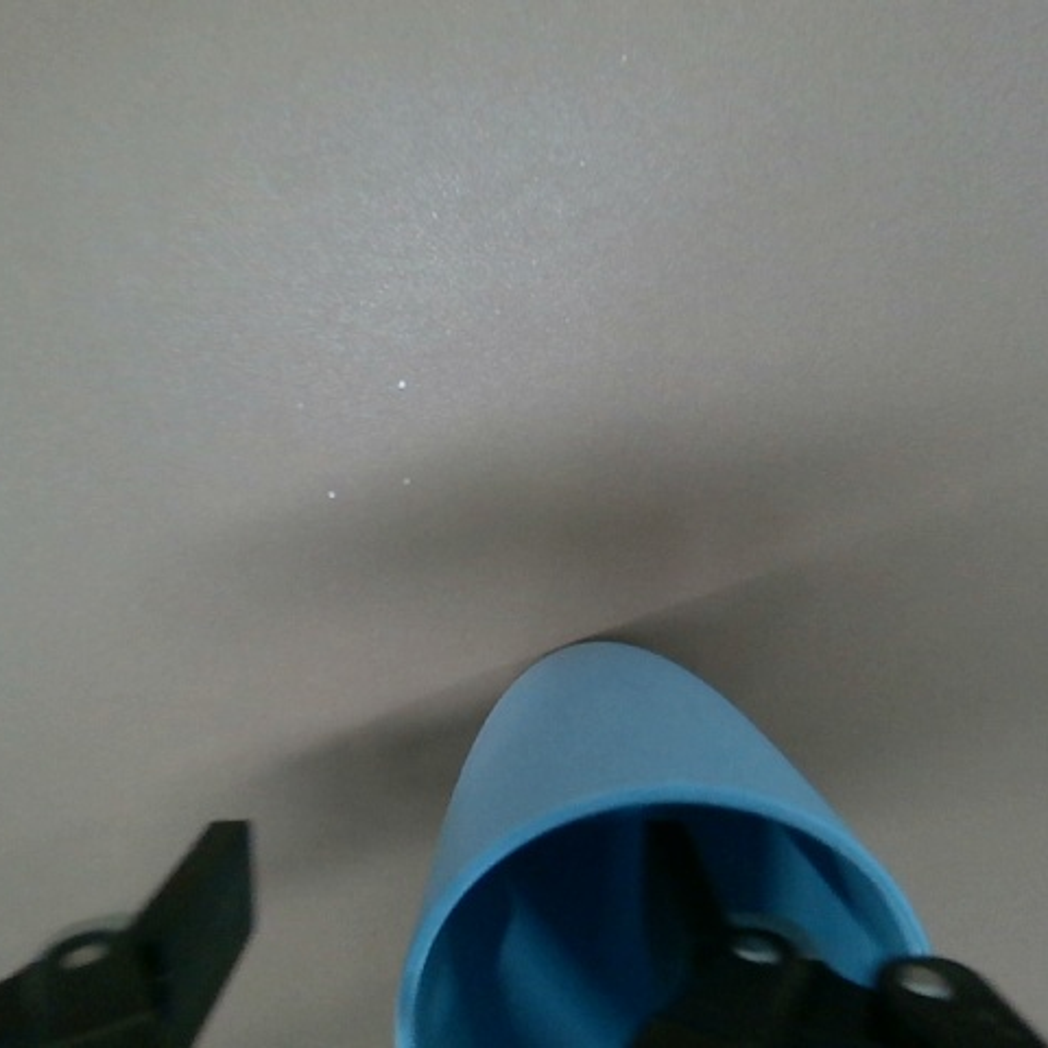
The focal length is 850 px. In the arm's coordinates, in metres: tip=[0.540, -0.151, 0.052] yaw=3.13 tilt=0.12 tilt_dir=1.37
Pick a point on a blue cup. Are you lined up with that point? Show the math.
Blue cup: at (544, 948)
Spot straight below the gripper: (447, 853)
Offset right in the image: about 0.019 m
Offset up in the image: about -0.039 m
Image right, in the arm's axes = (cos(yaw), sin(yaw)) = (cos(3.13), sin(3.13)) = (-1.000, 0.012)
Image up, in the arm's axes = (-sin(yaw), cos(yaw)) = (-0.012, -1.000)
Move = offset right * image right + offset up * image up = 0.019 * (-1.000, 0.012) + (-0.039) * (-0.012, -1.000) = (-0.019, 0.039) m
Target = tip + move = (0.540, -0.151) + (-0.019, 0.039) = (0.521, -0.112) m
Distance to move = sqrt((-0.019)^2 + 0.039^2) = 0.043 m
Lined up (within 0.02 m)? 0.043 >= 0.02, so no
